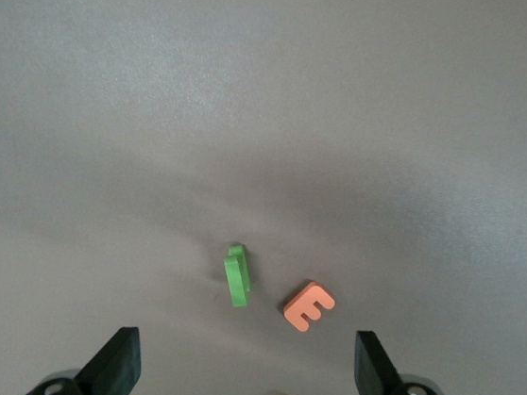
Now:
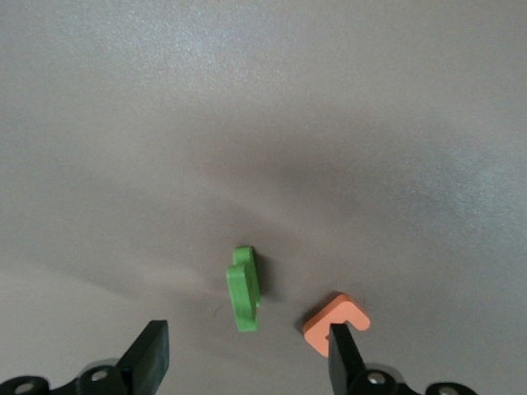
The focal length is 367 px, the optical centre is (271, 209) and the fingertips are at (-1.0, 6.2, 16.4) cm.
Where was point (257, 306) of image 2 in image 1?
[247, 290]
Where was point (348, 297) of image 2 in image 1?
[318, 284]
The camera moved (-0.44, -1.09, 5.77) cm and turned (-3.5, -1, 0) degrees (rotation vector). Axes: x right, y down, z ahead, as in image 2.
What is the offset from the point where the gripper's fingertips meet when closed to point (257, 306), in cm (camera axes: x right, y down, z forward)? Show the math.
Match in image 1: (247, 290)
Lens distortion: small
Corrected for the turn = (247, 290) rotated by (3.5, 1, 0) degrees = (254, 267)
Shift in y = 267 - 306 = -39 px
Pixels from centre = 267 - 209 = 58 px
Depth = (focal length * move down - pixels from centre * move ahead) / shift = (367 * (-1.09) - 58 * 5.77) / (-39) = (-400.03 - 334.66) / (-39) = -734.69 / (-39) = 18.8 cm
Right of the camera = (x - centre x) * depth / focal length = (257 - 271) * 18.8 / 367 = -0.7 cm
Down from the camera = (y - centre y) * depth / focal length = (306 - 209) * 18.8 / 367 = 5.0 cm
From the fingertips = (right, down, depth) - fingertips = (-0.7, 5.0, 18.8) - (-1.0, 6.2, 16.4) = (0.3, -1.2, 2.4) cm
Between the fingers? no
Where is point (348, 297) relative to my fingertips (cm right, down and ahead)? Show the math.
Match in image 1: (318, 284)
Lens distortion: small
Corrected for the turn = (318, 284) rotated by (3.5, 1, 0) degrees = (324, 261)
Shift in y = 261 - 297 = -36 px
Pixels from centre = 261 - 209 = 52 px
Depth = (focal length * move down - pixels from centre * move ahead) / shift = (367 * (-1.09) - 52 * 5.77) / (-36) = (-400.03 - 300.04) / (-36) = -700.07 / (-36) = 19.4 cm
Right of the camera = (x - centre x) * depth / focal length = (348 - 271) * 19.4 / 367 = 4.1 cm
Down from the camera = (y - centre y) * depth / focal length = (297 - 209) * 19.4 / 367 = 4.7 cm
From the fingertips = (right, down, depth) - fingertips = (4.1, 4.7, 19.4) - (-1.0, 6.2, 16.4) = (5.1, -1.5, 3.0) cm
Between the fingers? no
